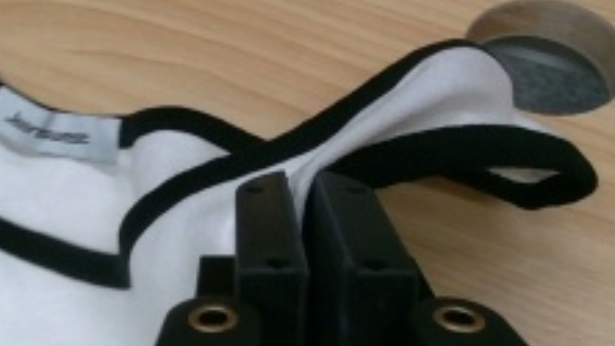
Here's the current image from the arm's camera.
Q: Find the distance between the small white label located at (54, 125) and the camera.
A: 18.5 centimetres
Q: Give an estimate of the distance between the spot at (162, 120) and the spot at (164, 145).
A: 1.5 centimetres
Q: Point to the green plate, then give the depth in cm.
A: No green plate in this image
